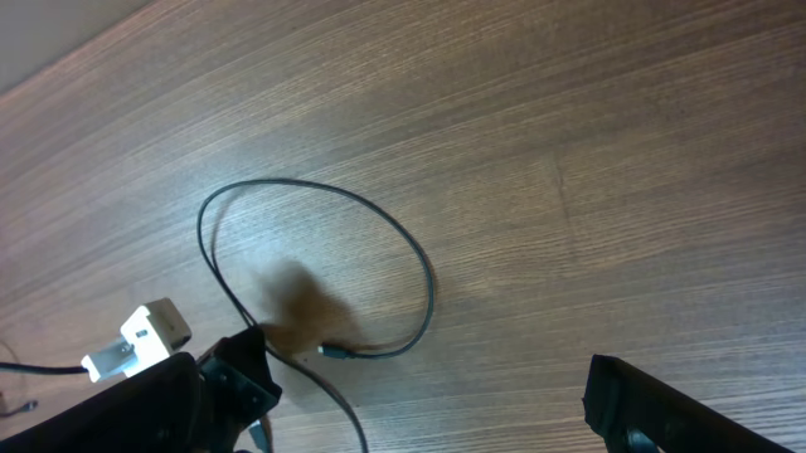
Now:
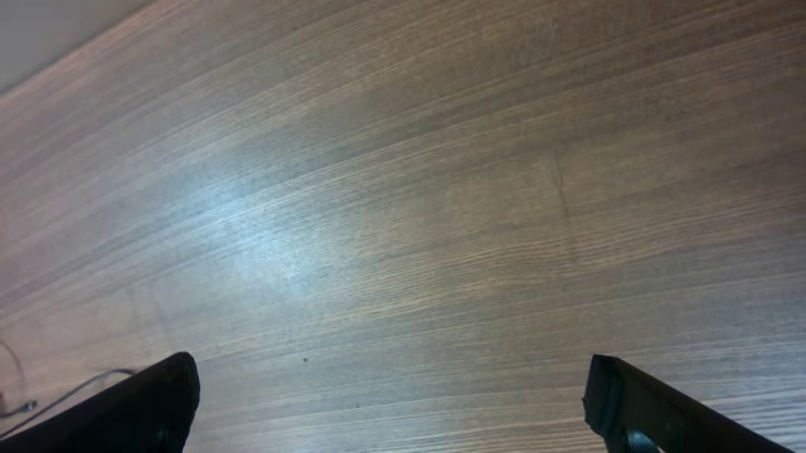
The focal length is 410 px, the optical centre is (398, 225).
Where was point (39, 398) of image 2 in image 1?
[40, 398]
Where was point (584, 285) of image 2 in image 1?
[585, 284]
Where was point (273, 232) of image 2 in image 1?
[274, 231]
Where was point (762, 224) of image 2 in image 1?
[762, 224]
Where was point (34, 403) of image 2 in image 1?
[35, 403]
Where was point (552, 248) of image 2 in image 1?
[552, 248]
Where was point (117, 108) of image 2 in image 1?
[118, 108]
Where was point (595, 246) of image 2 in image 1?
[595, 245]
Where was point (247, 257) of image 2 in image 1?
[247, 256]
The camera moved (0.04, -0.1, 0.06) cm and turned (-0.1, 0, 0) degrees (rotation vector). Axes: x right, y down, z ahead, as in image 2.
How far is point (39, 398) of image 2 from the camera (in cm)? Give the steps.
In image 1: (40, 398)
Lens distortion: small
Without the rotation = (40, 398) rotated by (0.1, 0, 0) degrees = (40, 397)
Parallax in x = 40 − 39 = 1 px, too small to triangulate
Depth by eye ≈ 53.1 cm
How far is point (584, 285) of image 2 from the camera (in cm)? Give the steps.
In image 1: (585, 284)
Lens distortion: small
Without the rotation = (585, 284) rotated by (0.1, 0, 0) degrees = (585, 283)
Parallax in y = 283 − 285 = -2 px, too small to triangulate
Depth by eye ≈ 33.4 cm
